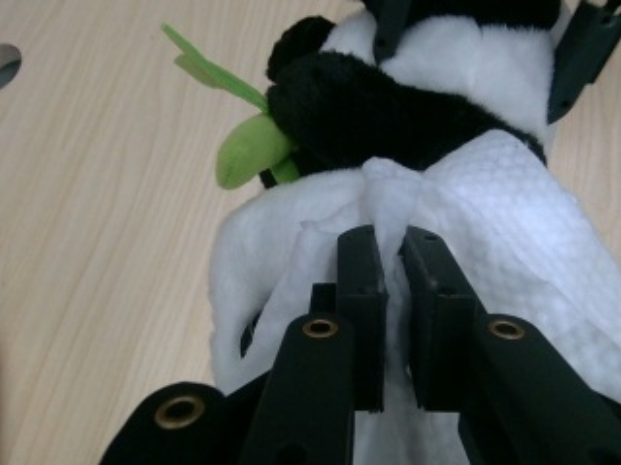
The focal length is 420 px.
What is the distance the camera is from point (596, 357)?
0.252ft

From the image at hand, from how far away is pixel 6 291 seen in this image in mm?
282

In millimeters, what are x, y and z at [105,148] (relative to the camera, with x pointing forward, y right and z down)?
(304, -140, -58)

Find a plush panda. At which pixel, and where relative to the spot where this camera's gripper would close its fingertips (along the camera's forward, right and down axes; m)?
(394, 107), offset (0.013, 0.005, -0.045)

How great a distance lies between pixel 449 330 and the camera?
2.78 inches

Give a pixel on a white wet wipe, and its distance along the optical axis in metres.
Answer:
(521,223), 0.093 metres

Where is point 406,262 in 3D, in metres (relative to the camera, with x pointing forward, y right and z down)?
(0.089, 0.021, 0.006)

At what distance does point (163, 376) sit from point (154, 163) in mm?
137

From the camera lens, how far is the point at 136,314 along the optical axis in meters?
0.257

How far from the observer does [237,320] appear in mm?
115

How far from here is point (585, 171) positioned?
0.226 metres

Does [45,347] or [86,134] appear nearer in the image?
[45,347]

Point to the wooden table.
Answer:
(84, 194)

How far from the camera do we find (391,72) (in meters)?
0.137

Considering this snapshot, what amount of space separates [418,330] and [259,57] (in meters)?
0.272

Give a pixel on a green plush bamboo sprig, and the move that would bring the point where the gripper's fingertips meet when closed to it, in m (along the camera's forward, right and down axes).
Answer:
(249,150), offset (0.004, -0.036, -0.030)

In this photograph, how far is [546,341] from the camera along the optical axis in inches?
2.48

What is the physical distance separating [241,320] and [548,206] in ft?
0.268

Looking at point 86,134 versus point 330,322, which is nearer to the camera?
point 330,322

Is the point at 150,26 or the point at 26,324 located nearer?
the point at 26,324
